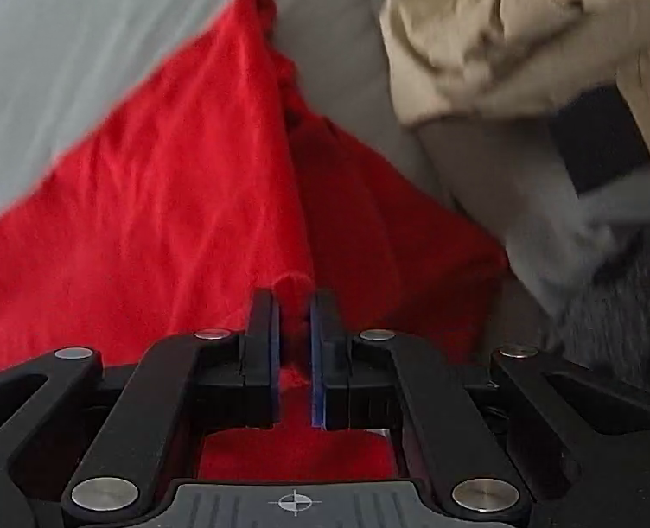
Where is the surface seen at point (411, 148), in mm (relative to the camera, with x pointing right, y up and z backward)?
(35, 47, -260)

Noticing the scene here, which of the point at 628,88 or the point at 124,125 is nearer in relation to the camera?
the point at 628,88

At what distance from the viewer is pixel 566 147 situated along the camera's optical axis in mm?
172

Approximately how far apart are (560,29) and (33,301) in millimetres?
307

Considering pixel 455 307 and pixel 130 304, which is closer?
pixel 455 307

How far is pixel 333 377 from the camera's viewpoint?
97 mm

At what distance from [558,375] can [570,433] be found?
16 millimetres

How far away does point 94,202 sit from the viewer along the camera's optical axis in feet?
1.119

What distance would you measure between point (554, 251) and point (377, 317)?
61mm

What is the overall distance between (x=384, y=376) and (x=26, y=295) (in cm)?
31.3

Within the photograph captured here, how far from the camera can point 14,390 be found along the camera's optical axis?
0.265 ft

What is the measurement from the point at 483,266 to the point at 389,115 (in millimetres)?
91

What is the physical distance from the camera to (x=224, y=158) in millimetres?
255

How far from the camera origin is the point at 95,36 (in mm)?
444

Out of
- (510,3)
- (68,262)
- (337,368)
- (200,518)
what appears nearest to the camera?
(200,518)

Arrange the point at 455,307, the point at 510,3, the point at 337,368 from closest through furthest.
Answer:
the point at 337,368
the point at 510,3
the point at 455,307

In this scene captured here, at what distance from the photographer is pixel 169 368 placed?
0.287 ft

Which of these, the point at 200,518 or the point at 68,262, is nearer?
the point at 200,518

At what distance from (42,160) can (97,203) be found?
13.5cm

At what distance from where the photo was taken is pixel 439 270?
213 mm

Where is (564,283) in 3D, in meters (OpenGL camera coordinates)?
(0.076, -0.008, -0.196)

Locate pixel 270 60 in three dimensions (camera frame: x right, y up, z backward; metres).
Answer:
(-0.023, 0.087, -0.265)

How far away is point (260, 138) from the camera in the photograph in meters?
0.230
